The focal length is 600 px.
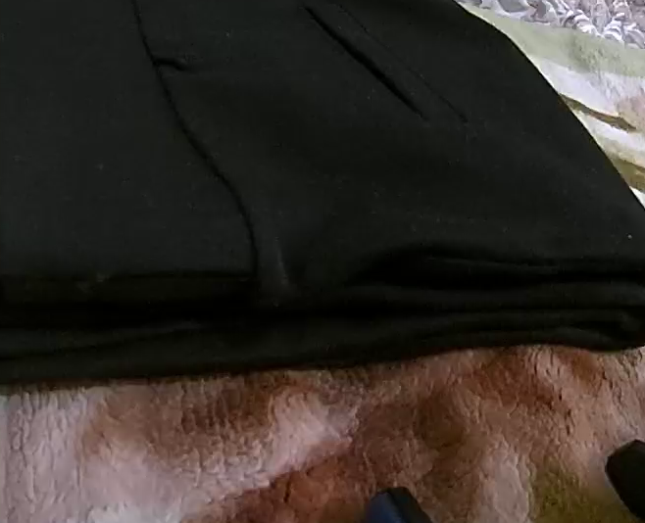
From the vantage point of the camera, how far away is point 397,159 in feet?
0.480

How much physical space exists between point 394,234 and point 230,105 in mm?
60

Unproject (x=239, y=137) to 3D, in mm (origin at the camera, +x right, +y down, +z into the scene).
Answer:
(-19, -30, 144)

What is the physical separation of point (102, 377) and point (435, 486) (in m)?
0.076

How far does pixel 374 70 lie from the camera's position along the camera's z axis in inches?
7.14

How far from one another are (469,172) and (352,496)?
8.2cm

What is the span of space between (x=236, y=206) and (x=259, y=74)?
0.197 ft

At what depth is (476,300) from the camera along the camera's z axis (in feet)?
0.445

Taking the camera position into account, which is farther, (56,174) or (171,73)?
(171,73)

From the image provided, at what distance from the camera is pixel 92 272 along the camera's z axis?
104mm

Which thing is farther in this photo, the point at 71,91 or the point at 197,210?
the point at 71,91

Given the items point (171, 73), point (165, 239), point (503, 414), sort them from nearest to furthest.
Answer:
1. point (165, 239)
2. point (503, 414)
3. point (171, 73)

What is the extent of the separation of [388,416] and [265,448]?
0.030 meters

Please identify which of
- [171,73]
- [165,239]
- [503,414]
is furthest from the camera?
[171,73]

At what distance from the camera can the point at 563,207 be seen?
152 mm

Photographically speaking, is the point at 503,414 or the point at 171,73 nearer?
the point at 503,414

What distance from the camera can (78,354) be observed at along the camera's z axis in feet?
0.380

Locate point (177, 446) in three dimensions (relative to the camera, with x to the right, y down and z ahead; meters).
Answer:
(-0.029, 0.038, 0.117)

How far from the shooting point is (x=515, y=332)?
5.76 inches

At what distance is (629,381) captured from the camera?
164 millimetres

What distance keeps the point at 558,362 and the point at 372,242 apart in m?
0.067

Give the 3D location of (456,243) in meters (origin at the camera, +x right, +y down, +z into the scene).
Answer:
(0.029, -0.004, 0.127)

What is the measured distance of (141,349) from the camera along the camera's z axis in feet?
0.394
